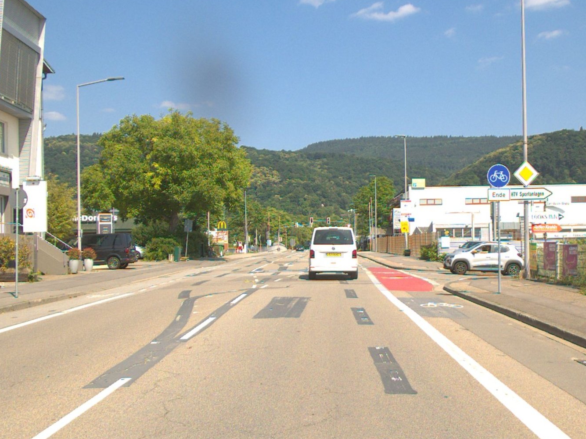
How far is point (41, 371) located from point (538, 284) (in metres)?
15.1

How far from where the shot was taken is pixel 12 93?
35.9 metres

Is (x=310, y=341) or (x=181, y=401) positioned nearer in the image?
(x=181, y=401)

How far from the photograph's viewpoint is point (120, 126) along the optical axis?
189 ft

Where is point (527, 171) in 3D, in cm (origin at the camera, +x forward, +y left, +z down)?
(2262, -763, -151)

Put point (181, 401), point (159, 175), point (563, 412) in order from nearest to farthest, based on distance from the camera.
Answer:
point (563, 412)
point (181, 401)
point (159, 175)

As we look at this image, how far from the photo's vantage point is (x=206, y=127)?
197 ft

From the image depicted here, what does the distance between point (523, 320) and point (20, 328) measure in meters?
9.99

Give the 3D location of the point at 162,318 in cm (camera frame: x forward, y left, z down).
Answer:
(1478, 267, 195)

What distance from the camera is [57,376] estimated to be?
344 inches

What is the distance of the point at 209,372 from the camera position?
842 centimetres

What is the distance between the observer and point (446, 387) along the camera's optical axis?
7.46 m

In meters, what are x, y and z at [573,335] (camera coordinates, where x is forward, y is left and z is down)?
(10.70, -4.33, 1.72)

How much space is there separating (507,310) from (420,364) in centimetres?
656

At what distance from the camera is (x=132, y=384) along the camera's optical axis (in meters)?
7.80

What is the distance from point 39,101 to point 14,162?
3.44 m

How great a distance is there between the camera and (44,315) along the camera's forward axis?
56.3 feet

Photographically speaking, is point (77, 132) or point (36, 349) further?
point (77, 132)

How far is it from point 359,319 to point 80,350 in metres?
5.22

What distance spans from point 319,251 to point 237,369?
17.8 m

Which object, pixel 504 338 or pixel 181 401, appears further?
pixel 504 338

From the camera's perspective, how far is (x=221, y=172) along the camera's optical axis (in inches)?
2171

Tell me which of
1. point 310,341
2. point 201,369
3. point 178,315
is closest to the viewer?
point 201,369
